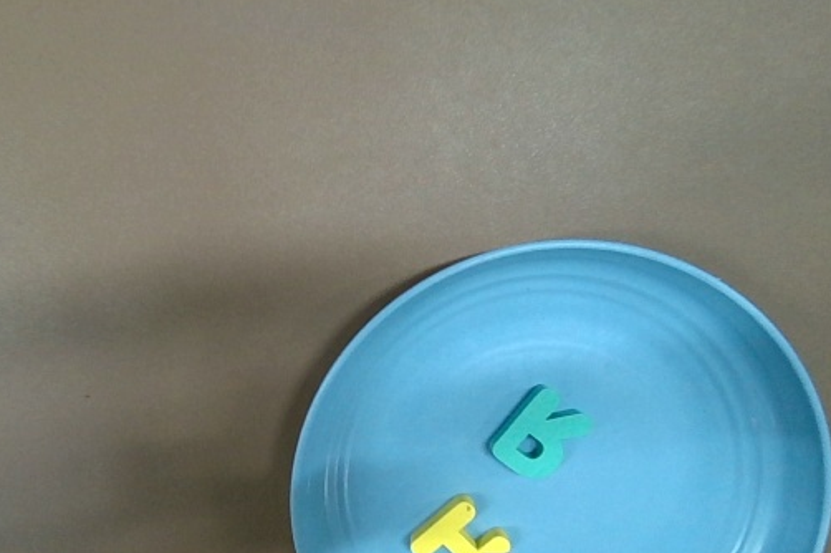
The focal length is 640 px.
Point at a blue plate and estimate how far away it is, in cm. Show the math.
Location: (662, 429)
Endpoints: (291, 519), (827, 425)
Apparent span = √((827 - 291)² + (519 - 425)²) = 544 px
True span ≈ 19.3 cm
Depth = focal length × true span / apparent span = 640 × 19.3 / 544 = 22.7 cm
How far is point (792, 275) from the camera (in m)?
0.239
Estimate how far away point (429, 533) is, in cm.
25.3
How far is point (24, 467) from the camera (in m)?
0.270
